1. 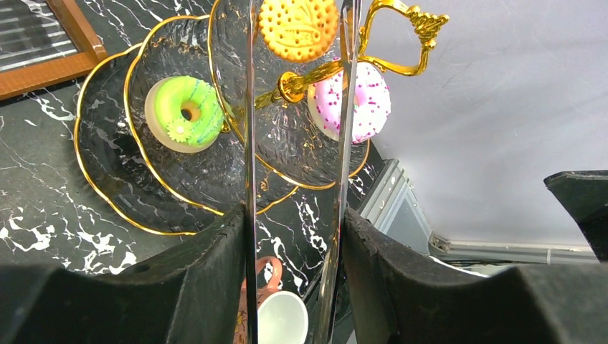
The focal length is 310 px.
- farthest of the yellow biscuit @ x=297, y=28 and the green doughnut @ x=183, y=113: The green doughnut
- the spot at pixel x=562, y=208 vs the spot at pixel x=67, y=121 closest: The spot at pixel x=67, y=121
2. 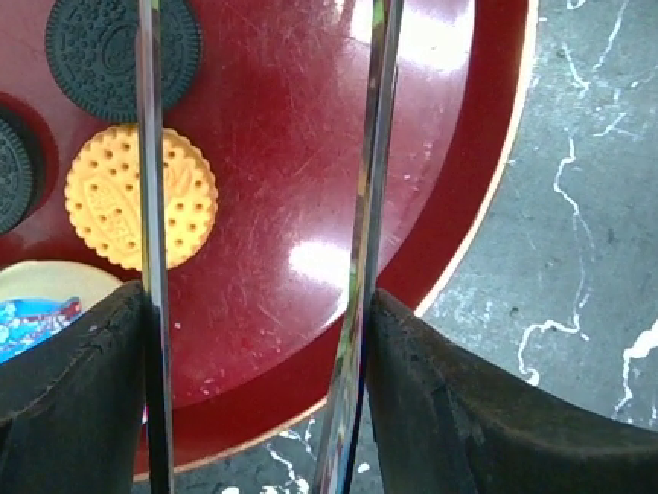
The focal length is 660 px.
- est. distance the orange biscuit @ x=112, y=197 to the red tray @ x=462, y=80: 0.114 m
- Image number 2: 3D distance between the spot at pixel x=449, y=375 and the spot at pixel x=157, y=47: 0.133 m
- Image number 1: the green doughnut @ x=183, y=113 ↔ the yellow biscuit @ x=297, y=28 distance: 0.151 m
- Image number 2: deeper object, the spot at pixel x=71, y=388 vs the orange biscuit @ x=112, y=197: The orange biscuit @ x=112, y=197
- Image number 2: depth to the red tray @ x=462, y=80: 0.204 m
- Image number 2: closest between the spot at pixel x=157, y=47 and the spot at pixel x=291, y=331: The spot at pixel x=157, y=47
